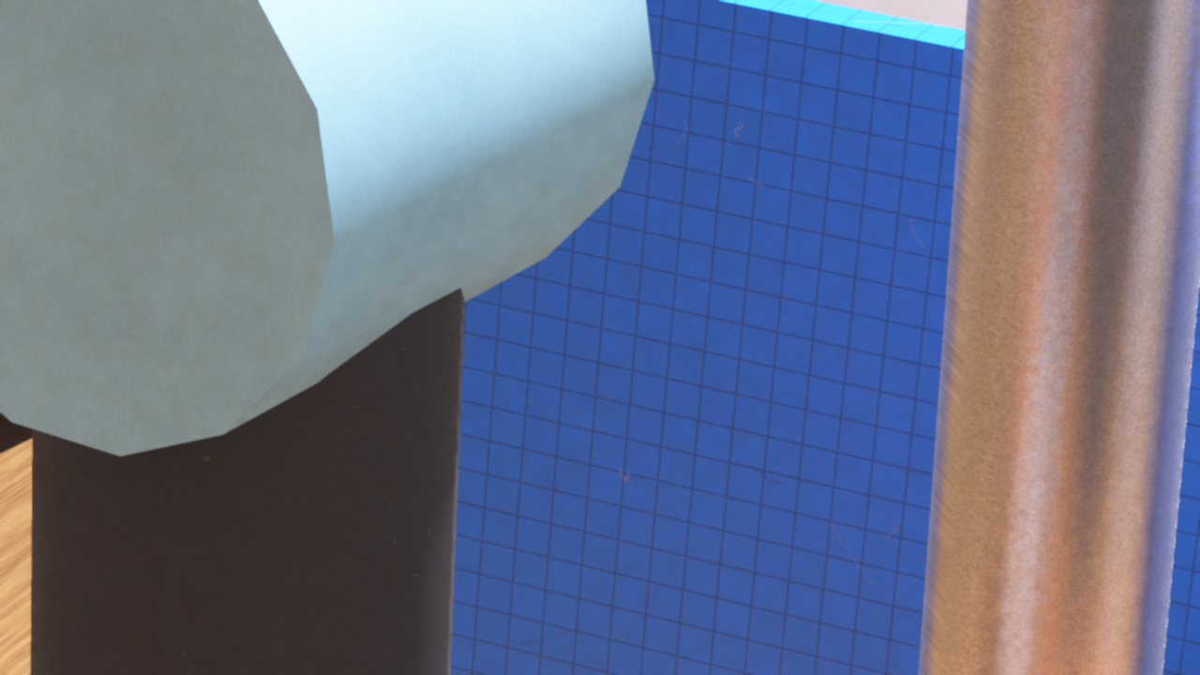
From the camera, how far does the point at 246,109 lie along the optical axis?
0.784 metres

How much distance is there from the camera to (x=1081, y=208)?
1454 millimetres

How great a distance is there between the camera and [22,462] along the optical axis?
4.224 metres

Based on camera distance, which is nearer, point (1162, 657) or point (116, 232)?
point (116, 232)

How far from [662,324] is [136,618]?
962 millimetres

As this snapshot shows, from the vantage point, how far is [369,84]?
790 mm

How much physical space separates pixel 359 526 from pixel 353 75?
0.294 feet

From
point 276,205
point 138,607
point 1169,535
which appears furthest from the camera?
point 1169,535

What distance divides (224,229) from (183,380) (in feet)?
0.091

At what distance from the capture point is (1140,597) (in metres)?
1.513

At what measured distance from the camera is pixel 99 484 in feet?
2.760

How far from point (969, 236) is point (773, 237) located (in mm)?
296

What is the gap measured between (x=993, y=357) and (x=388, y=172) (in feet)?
2.308

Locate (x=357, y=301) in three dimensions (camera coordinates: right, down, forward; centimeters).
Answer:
(-3.8, -0.6, 80.2)

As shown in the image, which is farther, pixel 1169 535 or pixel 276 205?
pixel 1169 535

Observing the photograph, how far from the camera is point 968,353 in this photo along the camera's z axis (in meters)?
1.490

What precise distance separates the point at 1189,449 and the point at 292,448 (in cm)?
93.9

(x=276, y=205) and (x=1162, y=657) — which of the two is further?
(x=1162, y=657)

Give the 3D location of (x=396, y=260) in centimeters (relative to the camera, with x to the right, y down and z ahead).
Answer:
(-3.2, -1.2, 80.8)

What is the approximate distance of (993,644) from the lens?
4.969 feet

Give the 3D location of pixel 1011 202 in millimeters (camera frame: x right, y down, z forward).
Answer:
(118, -39, 1462)

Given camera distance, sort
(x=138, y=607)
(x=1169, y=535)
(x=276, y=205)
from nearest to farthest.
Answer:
(x=276, y=205)
(x=138, y=607)
(x=1169, y=535)

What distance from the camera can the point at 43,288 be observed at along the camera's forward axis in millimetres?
814
